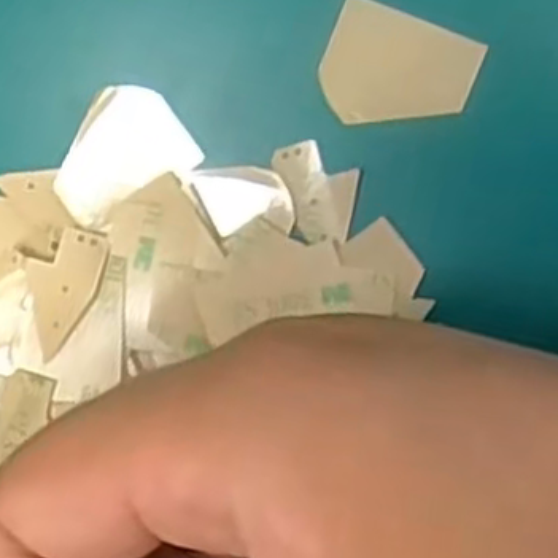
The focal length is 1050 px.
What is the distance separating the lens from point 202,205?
0.697ft

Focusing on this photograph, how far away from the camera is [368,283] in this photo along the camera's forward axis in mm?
209

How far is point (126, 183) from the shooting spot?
0.213 m

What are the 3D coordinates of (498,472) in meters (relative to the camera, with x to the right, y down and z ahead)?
(0.023, 0.020, 0.110)

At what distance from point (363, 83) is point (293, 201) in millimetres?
27

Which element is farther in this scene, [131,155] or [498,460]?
[131,155]

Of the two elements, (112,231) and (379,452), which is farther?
(112,231)

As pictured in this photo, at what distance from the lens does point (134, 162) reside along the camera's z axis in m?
0.212

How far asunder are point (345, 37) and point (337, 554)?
0.391ft

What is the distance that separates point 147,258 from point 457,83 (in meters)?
0.071

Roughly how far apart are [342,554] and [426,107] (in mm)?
112

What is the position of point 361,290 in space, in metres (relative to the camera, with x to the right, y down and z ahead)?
(0.016, 0.002, 0.209)

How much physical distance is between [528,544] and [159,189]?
0.124m

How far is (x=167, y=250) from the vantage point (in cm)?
21.2

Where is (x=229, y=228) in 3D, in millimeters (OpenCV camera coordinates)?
(-10, -10, 212)

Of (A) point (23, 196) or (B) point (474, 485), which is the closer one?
(B) point (474, 485)

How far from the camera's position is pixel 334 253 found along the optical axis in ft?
0.688

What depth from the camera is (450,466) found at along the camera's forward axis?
111mm

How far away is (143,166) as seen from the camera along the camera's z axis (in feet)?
0.696

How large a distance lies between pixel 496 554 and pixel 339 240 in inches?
4.27

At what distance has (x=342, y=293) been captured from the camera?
20.8cm
